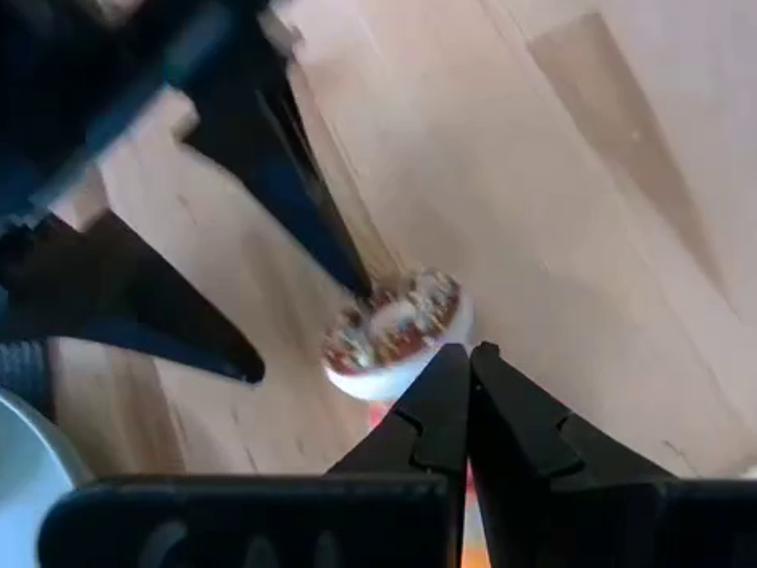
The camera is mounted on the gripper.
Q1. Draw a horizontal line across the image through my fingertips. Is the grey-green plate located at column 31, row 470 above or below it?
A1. below

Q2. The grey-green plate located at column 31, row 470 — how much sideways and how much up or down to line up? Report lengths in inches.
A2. left: 6.0; down: 2.8

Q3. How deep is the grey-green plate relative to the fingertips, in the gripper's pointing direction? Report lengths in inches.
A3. 2.2

